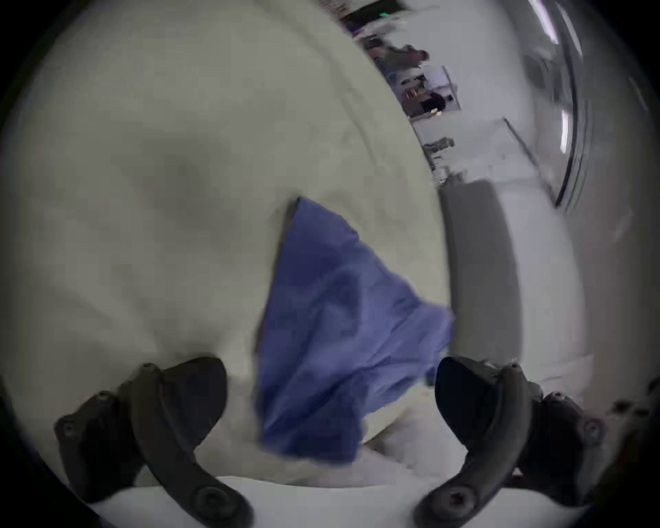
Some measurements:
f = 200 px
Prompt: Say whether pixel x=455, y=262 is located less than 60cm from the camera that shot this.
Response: No.

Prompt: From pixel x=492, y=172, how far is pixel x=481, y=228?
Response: 745.7cm.

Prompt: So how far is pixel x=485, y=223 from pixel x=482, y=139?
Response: 744.3cm.

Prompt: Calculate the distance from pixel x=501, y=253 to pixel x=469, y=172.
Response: 754.2cm.

